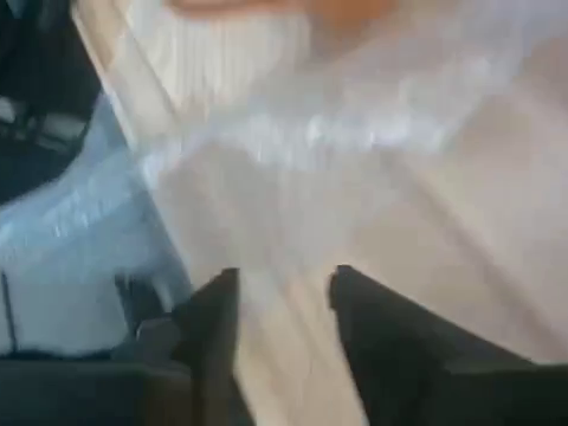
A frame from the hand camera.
Estimate, in the real 3D scene, the distance from pixel column 496, row 326 to pixel column 266, row 356. (Unit: centimetres) Answer: 10.8 centimetres
Estimate, in the real 3D scene, the distance from pixel column 188, row 324 to pixel column 423, row 166. (Unit: centimetres) Answer: 13.6 centimetres
Estimate, in the real 3D scene, the distance from pixel column 227, row 53 to pixel column 326, row 382. (Unit: centimetres) Answer: 20.0 centimetres
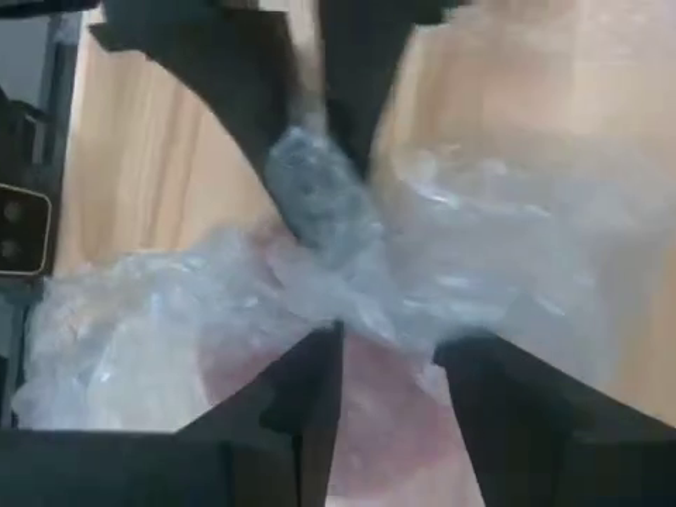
Estimate, in the real 3D scene, the distance from pixel column 621, row 321 to pixel column 427, row 480. (Unit: centimetres) Answer: 12.3 centimetres
Estimate, in the real 3D scene, the distance from pixel column 610, row 383 to pixel column 535, row 397. (Unit: centimetres) Answer: 18.9 centimetres
Estimate, in the real 3D scene, the distance from pixel column 417, row 478 to pixel column 362, row 152. (Unit: centimetres) Answer: 17.0 centimetres
